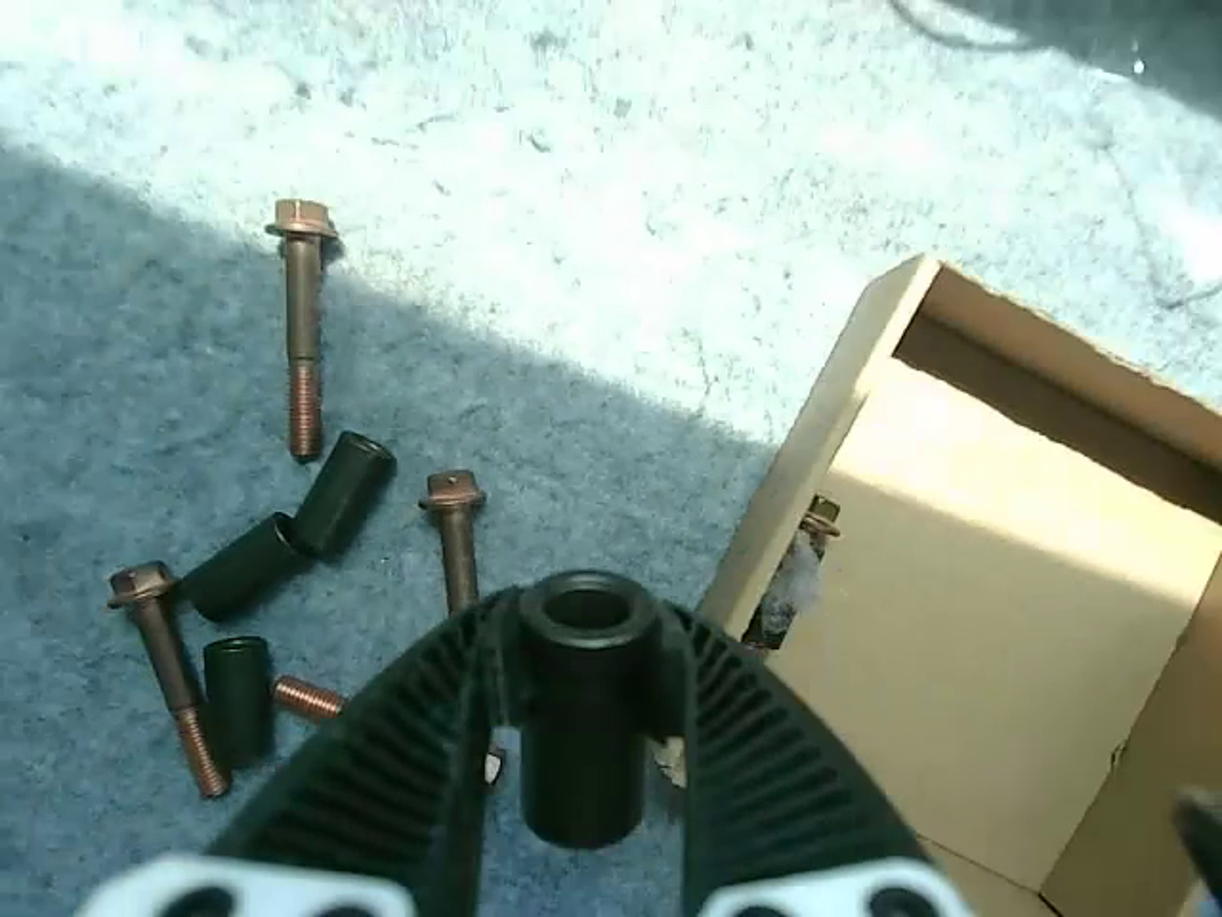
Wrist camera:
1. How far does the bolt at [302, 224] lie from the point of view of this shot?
25 centimeters
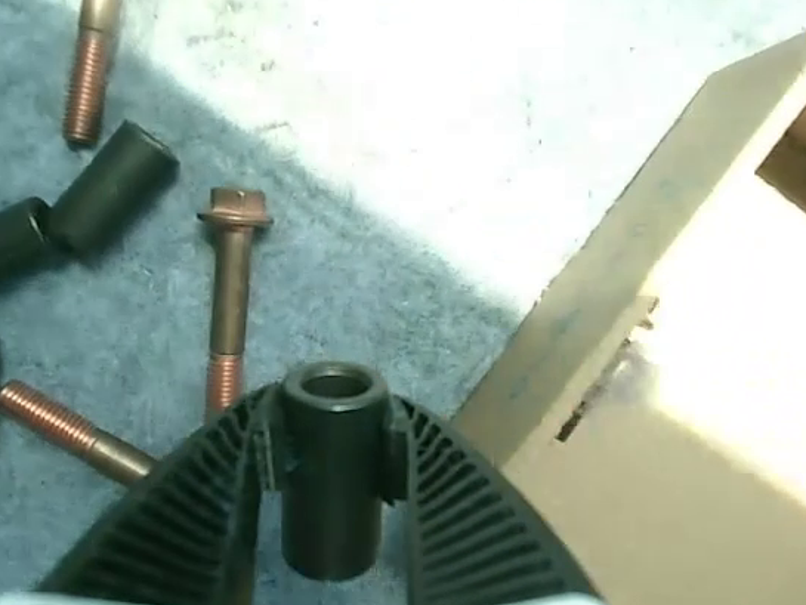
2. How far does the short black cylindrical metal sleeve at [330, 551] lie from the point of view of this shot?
12 centimeters
